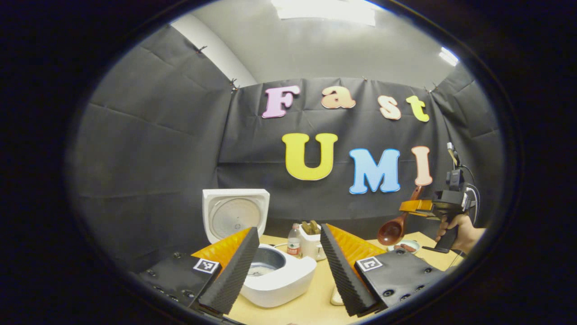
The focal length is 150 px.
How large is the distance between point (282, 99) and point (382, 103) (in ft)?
2.839

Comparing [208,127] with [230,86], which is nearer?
[208,127]

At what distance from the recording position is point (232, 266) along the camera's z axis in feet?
0.232

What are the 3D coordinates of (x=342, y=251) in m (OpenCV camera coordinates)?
(0.044, 0.079, 0.091)

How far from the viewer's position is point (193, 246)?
26.79 inches

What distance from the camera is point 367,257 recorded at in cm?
7.6

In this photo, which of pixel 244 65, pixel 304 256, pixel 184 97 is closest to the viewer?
pixel 304 256

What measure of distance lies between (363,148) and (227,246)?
3.232 ft

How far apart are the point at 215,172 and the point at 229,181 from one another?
0.556 ft

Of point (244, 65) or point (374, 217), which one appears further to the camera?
point (244, 65)

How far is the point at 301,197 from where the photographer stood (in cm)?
91.1

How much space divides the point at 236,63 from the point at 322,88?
7.547 feet

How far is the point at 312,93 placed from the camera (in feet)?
3.520

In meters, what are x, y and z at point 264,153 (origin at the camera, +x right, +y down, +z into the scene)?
(-0.181, -0.097, 1.033)

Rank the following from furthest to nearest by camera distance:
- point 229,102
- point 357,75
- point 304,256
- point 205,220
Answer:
1. point 357,75
2. point 229,102
3. point 304,256
4. point 205,220

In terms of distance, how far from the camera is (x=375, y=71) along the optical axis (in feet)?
5.659

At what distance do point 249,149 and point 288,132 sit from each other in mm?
331

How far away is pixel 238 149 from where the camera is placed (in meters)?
1.086

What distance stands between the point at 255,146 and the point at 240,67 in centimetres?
257.3

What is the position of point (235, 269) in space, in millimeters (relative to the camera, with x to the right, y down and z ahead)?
(-38, 84, 71)

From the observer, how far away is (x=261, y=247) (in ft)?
1.707

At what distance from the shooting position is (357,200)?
833mm

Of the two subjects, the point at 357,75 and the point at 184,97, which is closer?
the point at 184,97
